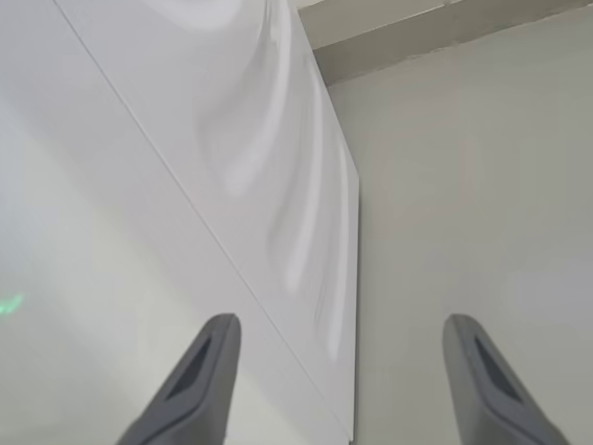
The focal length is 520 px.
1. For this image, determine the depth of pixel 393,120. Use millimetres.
about 739 millimeters
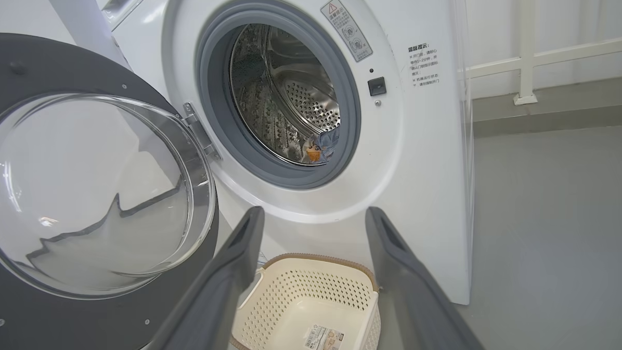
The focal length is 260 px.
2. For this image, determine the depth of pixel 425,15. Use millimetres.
about 246 millimeters
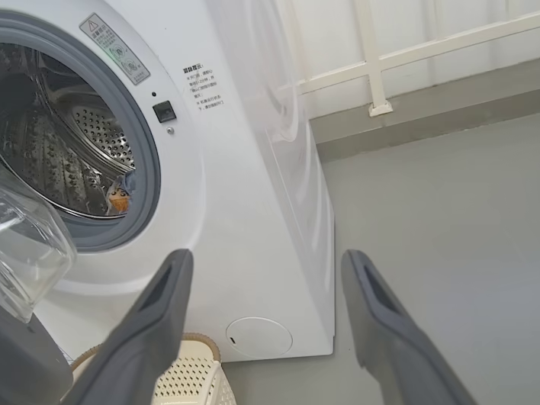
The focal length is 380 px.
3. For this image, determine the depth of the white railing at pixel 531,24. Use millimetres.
about 981 millimeters
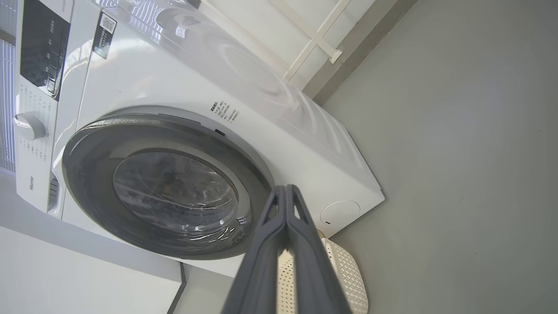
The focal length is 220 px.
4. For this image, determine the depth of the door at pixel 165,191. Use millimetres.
about 498 millimeters
